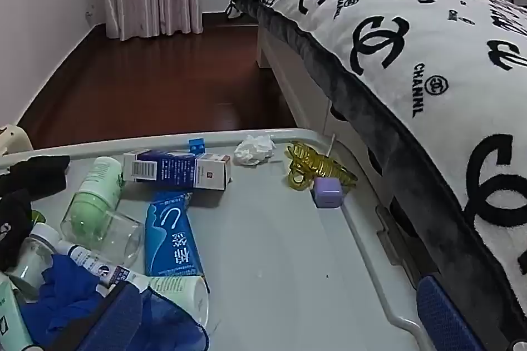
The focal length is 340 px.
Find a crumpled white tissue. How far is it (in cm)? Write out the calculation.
Position in the image: (253, 150)
Edges: (234, 151), (274, 149)
Span in the image = sqrt((274 - 234)**2 + (151 - 149)**2) = 40 px
Actual span ~ 4.9 cm
Distance = focal length * actual span / span in the image = 340 * 4.9 / 40 = 41.7 cm
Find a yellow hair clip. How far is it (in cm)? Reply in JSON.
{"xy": [315, 166], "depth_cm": 40.1}
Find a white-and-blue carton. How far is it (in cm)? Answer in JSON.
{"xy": [181, 169], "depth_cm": 34.7}
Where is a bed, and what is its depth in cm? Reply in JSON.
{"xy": [526, 135], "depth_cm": 23.2}
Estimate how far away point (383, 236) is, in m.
0.34
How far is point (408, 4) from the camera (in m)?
0.44
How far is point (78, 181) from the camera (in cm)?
37.5
